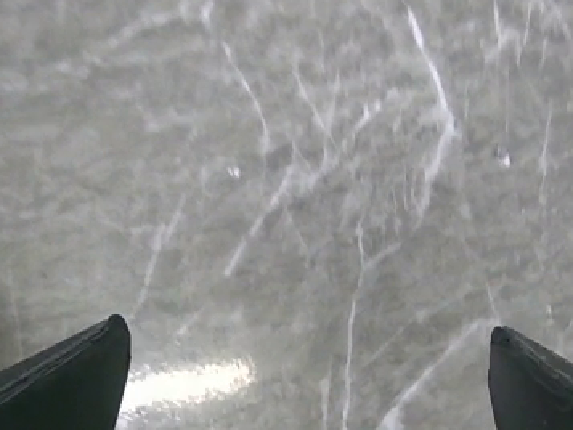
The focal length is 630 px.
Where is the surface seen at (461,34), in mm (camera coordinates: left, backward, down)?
(-123, -442, -126)

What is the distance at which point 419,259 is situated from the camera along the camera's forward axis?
1.266 ft

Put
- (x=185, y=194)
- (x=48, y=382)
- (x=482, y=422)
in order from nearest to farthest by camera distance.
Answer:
(x=48, y=382), (x=482, y=422), (x=185, y=194)

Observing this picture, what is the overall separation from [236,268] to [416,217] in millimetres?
117

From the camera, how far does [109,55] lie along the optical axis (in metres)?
0.427

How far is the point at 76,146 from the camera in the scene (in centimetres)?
40.4

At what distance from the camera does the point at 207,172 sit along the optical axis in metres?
0.401

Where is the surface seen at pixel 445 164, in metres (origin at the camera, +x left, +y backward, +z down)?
(-0.104, -0.408, -0.033)

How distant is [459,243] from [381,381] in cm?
10.1

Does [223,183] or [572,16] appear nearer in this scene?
[223,183]

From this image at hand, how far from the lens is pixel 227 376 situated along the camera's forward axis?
0.359 metres

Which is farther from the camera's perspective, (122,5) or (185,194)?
(122,5)

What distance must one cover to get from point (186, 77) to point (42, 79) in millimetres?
91

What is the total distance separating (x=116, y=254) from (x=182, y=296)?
0.047 m

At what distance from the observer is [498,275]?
384mm

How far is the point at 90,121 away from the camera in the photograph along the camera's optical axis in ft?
1.347

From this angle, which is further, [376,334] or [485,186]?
[485,186]

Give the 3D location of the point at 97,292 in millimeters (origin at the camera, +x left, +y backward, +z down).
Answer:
(110, -373, 46)

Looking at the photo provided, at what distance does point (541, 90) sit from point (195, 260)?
262mm

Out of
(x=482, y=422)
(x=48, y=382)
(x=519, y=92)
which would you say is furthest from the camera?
(x=519, y=92)

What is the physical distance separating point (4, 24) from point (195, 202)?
0.177 m

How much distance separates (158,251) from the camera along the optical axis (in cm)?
38.3

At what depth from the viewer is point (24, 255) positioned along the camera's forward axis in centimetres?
38.0
